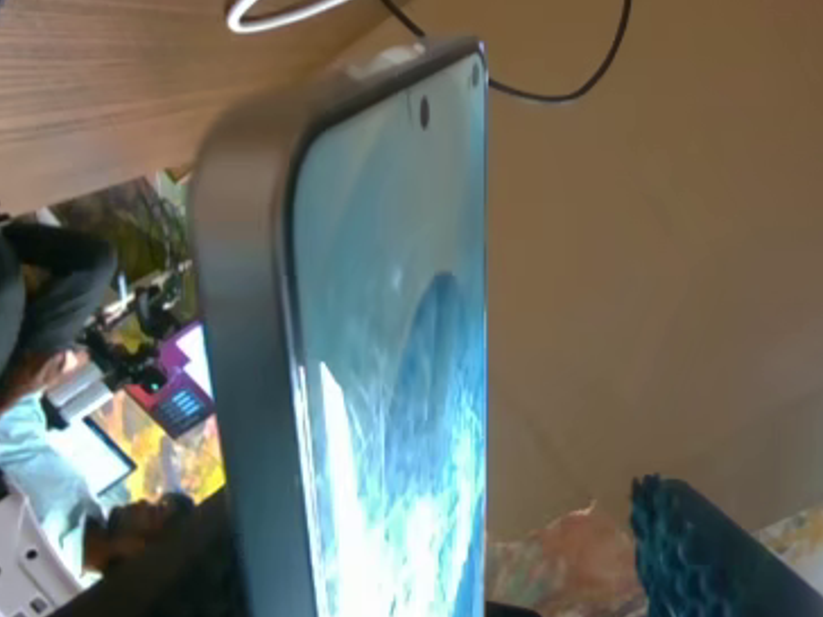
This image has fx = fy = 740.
Q: Which way should you move, and how far in each direction, so you point directly at the phone at (338, 202) in cm? Leave out the unit. Count right and down as positive.
A: -1.0, -5.0
